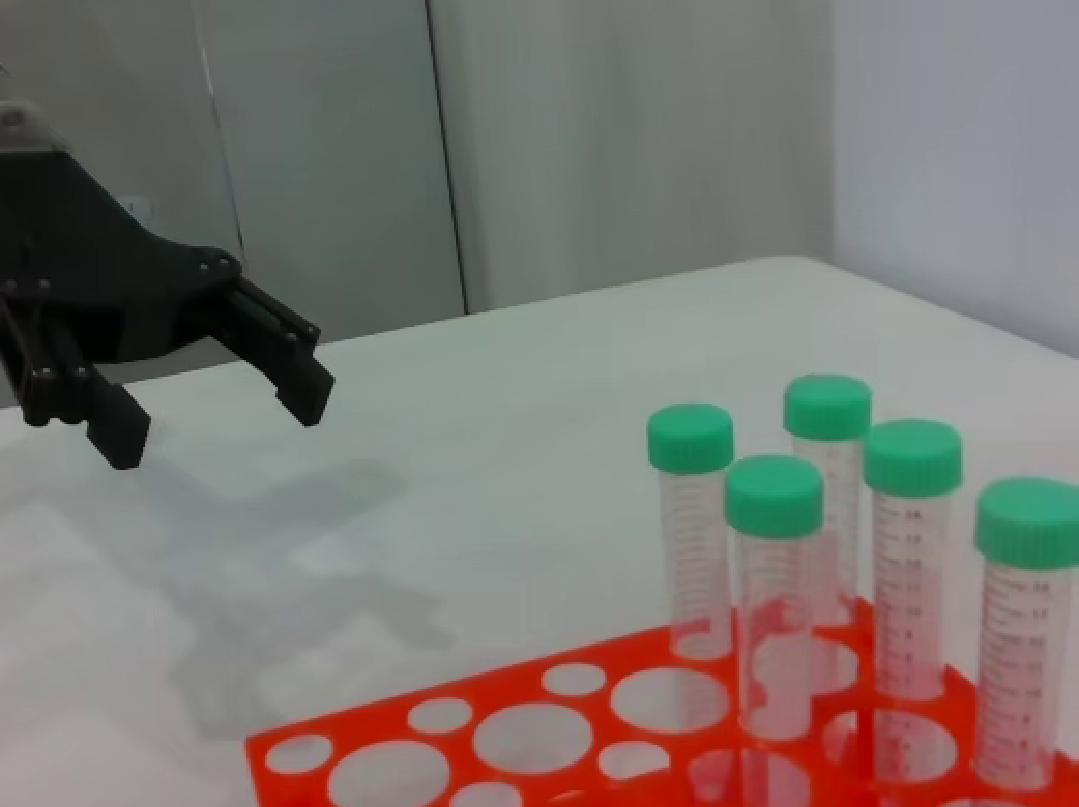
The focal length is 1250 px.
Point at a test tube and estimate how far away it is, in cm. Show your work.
Location: (690, 435)
Edge pixels: (690, 404), (690, 659)
Size in pixels = 659 - 404 = 255 px
Real size ≈ 7.1 cm
Depth = focal length * real size / size in pixels = 1250 * 7.1 / 255 = 34.8 cm
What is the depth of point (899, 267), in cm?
79.8
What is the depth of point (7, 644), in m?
0.51
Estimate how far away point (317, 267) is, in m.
1.84
